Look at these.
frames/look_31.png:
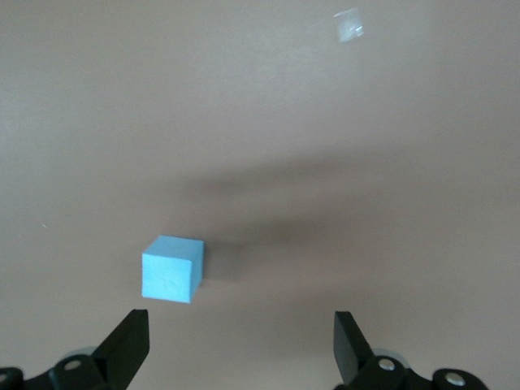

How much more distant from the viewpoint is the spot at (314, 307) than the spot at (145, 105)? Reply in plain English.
Relative to the spot at (145, 105), the spot at (314, 307) is further back by 6.5 cm.
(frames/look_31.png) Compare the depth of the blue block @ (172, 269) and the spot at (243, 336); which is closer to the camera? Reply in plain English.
Of the blue block @ (172, 269) and the spot at (243, 336), the camera is closer to the blue block @ (172, 269).
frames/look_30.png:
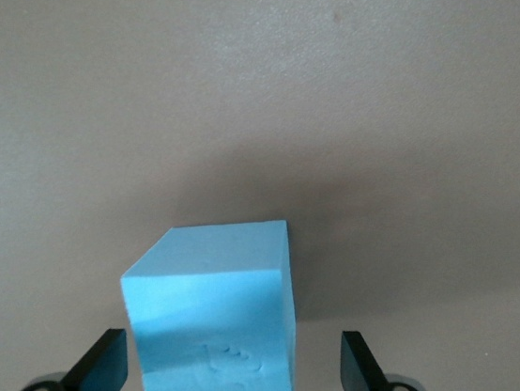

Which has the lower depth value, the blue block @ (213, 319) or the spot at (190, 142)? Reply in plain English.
Between the spot at (190, 142) and the blue block @ (213, 319), the nearer to the camera turns out to be the blue block @ (213, 319).
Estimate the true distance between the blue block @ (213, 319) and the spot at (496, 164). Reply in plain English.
Straight-line distance, the blue block @ (213, 319) to the spot at (496, 164): 14.2 cm.
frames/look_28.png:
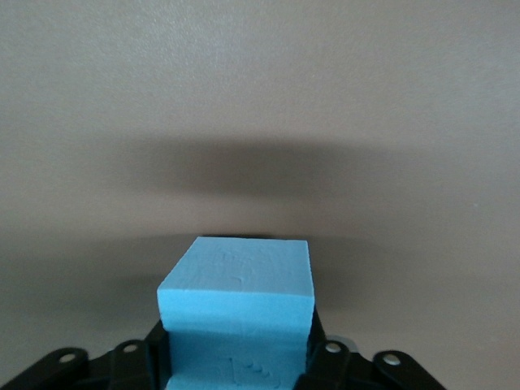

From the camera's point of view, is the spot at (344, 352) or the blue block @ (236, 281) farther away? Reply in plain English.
Seen from the camera, of the blue block @ (236, 281) and the spot at (344, 352) the further one is the blue block @ (236, 281).
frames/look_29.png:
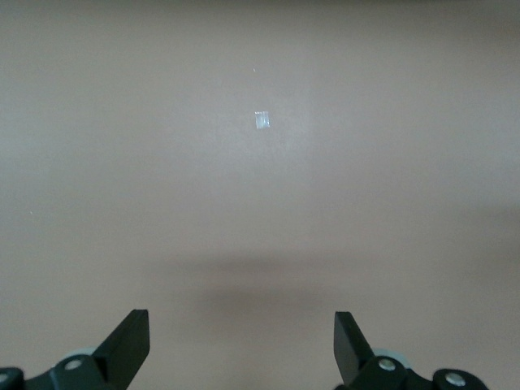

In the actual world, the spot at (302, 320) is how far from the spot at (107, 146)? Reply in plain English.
Between the spot at (302, 320) and the spot at (107, 146), the distance is 50.0 cm.
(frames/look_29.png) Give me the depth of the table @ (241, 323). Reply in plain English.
Seen from the camera, the table @ (241, 323) lies at a depth of 61.2 cm.
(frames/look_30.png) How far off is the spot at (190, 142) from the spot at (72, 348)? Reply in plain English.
The 3D distance between the spot at (72, 348) and the spot at (190, 142) comes to 14.4 cm.
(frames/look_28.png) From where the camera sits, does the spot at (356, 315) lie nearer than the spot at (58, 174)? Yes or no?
no
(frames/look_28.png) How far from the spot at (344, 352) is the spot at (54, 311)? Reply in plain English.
The 3D distance between the spot at (54, 311) and the spot at (344, 352) comes to 17.5 cm.
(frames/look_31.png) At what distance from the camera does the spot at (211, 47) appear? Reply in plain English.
The spot at (211, 47) appears at a camera distance of 36.6 cm.
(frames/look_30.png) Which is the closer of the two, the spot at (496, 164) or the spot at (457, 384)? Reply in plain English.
Between the spot at (496, 164) and the spot at (457, 384), the lens is nearest to the spot at (496, 164).
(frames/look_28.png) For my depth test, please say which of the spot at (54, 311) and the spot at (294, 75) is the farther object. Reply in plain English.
Measured from the camera, the farther of the spot at (54, 311) and the spot at (294, 75) is the spot at (54, 311).
